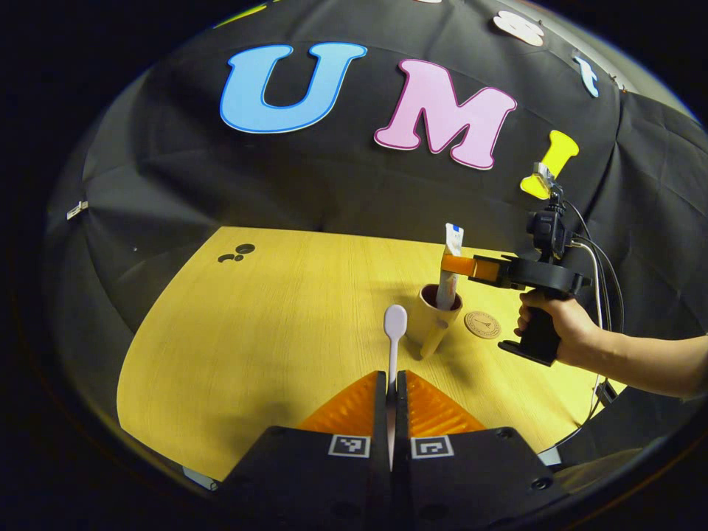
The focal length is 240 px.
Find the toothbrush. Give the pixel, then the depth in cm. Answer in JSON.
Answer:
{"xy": [394, 335], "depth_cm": 14.9}

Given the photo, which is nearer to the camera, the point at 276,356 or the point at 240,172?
the point at 276,356

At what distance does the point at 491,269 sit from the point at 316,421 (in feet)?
0.854

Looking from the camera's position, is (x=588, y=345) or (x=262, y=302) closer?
(x=588, y=345)

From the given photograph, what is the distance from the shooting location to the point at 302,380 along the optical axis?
0.301 meters

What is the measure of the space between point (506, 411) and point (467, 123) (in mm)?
725

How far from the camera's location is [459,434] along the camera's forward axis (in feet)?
0.192

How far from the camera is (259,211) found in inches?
24.86

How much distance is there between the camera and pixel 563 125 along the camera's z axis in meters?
0.398

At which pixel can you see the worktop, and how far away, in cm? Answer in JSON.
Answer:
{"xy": [277, 310], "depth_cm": 42.1}

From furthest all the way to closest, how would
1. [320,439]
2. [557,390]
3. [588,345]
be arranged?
[557,390]
[588,345]
[320,439]

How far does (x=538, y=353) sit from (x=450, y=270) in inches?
6.97

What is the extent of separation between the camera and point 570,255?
0.748 metres

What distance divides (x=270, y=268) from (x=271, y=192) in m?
0.238

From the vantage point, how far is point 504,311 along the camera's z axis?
0.492 meters

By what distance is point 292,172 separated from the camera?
54.7 cm

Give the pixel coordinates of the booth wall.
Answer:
[167, 184]

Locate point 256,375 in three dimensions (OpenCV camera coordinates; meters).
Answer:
(-0.152, 0.180, 0.293)

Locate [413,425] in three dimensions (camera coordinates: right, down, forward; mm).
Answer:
(21, 77, 76)

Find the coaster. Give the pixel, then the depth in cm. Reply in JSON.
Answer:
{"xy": [482, 324], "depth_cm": 44.5}

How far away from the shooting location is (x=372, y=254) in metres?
0.654

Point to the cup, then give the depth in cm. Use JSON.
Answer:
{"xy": [432, 324], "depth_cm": 32.6}
